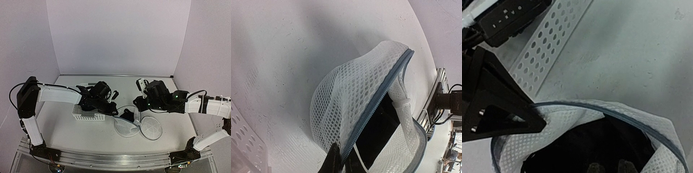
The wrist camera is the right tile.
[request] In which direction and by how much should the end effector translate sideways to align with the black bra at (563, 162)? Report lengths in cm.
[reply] Left by 5.0 centimeters.
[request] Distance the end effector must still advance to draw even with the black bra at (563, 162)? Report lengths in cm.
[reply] 9.6 centimeters.
